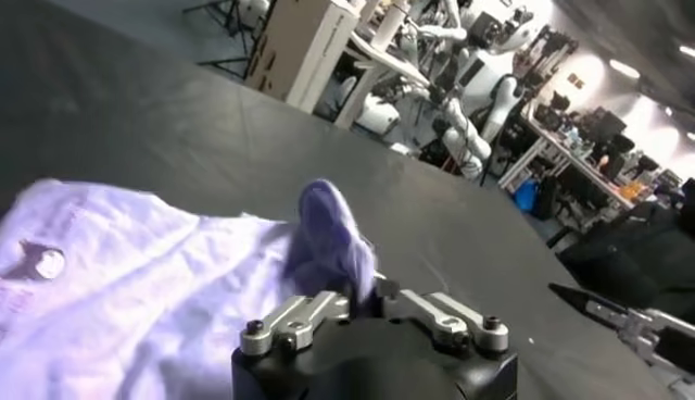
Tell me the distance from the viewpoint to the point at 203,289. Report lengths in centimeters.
That's 30.1 cm.
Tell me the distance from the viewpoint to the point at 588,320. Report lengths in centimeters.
That's 66.7 cm.
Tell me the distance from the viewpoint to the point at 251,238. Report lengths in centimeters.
That's 36.5 cm.
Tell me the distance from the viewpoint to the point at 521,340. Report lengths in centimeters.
That's 50.6 cm.
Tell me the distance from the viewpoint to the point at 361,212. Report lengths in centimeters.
That's 53.8 cm.
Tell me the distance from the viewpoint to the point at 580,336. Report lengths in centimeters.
That's 60.5 cm.
